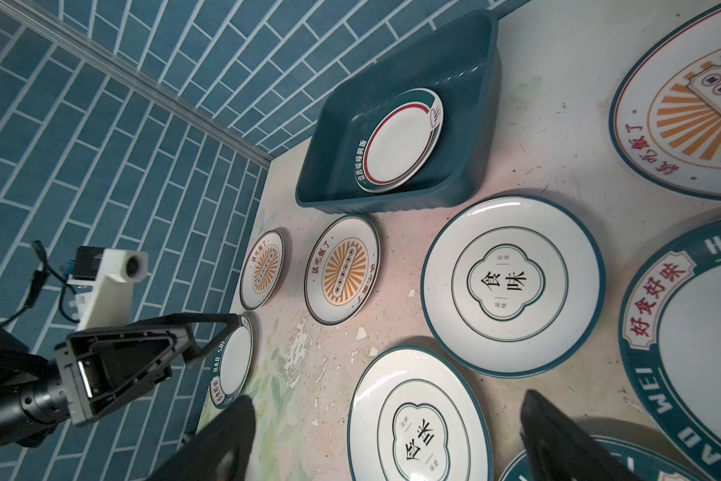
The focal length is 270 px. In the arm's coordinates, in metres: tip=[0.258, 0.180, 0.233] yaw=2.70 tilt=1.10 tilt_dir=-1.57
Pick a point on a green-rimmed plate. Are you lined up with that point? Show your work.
Green-rimmed plate: pixel (393, 152)
Going straight down, the gripper lands at: (535, 400)
Offset right in the picture ≈ -0.125 m
Offset up in the picture ≈ 0.339 m
Picture right, in the arm's axes = (cos(yaw), sin(yaw)) = (cos(2.70), sin(2.70)) = (-0.904, 0.427)
Picture up, in the arm's axes = (-sin(yaw), cos(yaw)) = (-0.427, -0.904)
Move = offset right × picture right + offset up × picture up = -0.125 × (-0.904, 0.427) + 0.339 × (-0.427, -0.904) = (-0.032, -0.360) m
New position = tip + move = (0.258, 0.180) + (-0.032, -0.360) = (0.226, -0.180) m
Length of the move = √((-0.032)² + (-0.360)²) = 0.361 m
Lined up (within 0.02 m)? 0.361 ≥ 0.02, so no
